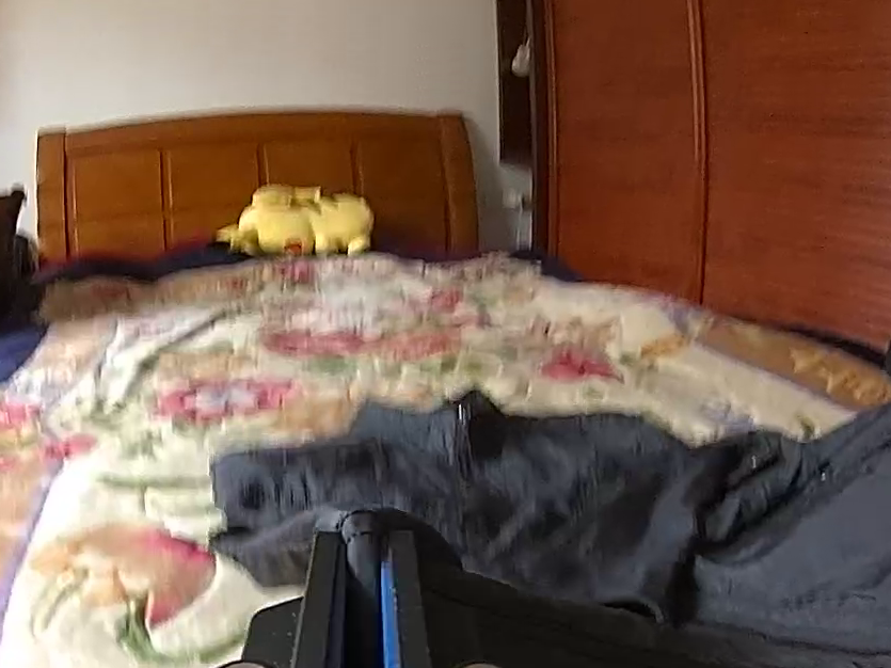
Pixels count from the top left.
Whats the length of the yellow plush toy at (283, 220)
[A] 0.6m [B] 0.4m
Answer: [B] 0.4m
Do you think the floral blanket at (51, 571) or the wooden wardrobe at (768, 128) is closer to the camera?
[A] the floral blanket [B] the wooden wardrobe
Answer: [A] the floral blanket
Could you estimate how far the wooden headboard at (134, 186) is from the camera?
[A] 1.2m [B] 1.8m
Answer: [B] 1.8m
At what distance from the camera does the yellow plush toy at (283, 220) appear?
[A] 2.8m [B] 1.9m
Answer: [B] 1.9m
